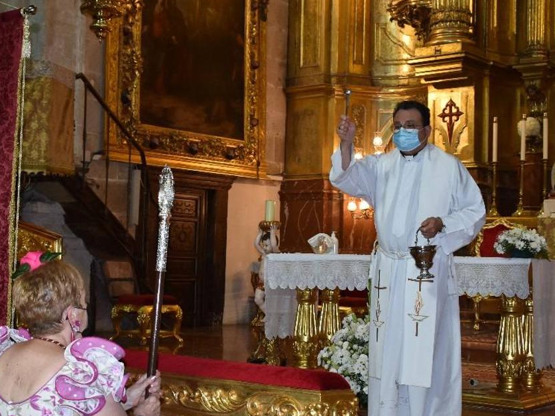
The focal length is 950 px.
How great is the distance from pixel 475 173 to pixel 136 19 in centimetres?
495

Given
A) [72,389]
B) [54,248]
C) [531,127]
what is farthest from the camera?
[531,127]

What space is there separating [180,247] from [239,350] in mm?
3422

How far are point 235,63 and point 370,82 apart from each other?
2.11 metres

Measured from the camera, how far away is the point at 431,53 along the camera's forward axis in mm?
13241

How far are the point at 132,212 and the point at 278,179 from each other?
11.1 ft

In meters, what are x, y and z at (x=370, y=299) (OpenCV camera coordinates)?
(0.53, 0.52, 5.43)

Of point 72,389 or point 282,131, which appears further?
point 282,131

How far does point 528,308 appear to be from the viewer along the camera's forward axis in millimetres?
6842

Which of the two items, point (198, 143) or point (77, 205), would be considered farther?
point (198, 143)

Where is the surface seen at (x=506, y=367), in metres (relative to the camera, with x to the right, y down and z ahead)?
(1.61, 1.12, 6.76)

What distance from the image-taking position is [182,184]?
12710mm

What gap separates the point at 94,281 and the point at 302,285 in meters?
4.08

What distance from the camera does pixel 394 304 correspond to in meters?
5.20

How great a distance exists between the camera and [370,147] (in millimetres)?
14469

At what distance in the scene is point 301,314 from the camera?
7582 mm

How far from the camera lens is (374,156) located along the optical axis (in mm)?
5489

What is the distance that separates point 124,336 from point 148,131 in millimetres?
3227

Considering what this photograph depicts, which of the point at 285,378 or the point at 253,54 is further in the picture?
the point at 253,54

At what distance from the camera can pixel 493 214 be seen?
11878mm

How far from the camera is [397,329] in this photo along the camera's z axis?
5159 millimetres

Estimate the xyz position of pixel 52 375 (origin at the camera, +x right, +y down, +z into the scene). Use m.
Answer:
(-0.61, 0.45, 2.54)

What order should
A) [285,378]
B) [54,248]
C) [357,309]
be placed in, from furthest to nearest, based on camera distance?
[357,309], [54,248], [285,378]
